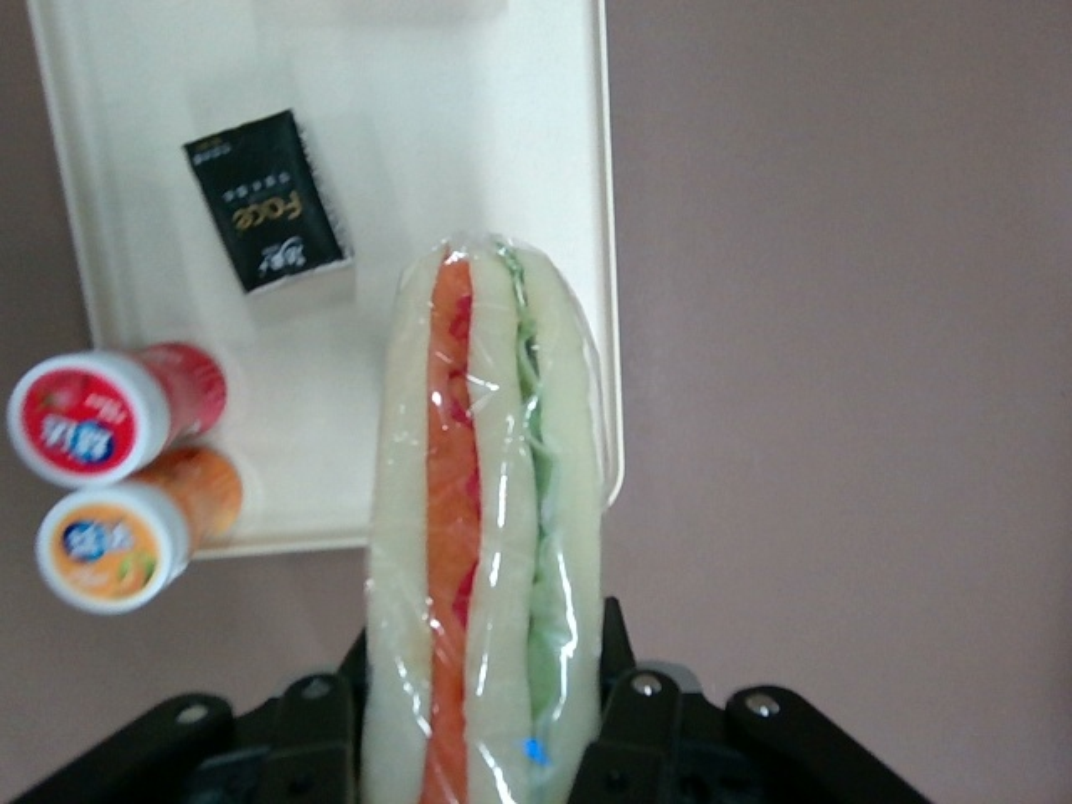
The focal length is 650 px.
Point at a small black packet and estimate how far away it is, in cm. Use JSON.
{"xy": [265, 201], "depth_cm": 29.7}
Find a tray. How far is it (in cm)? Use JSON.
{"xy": [503, 151], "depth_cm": 32.7}
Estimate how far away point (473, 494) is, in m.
0.142
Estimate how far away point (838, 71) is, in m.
0.332
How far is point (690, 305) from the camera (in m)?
0.349
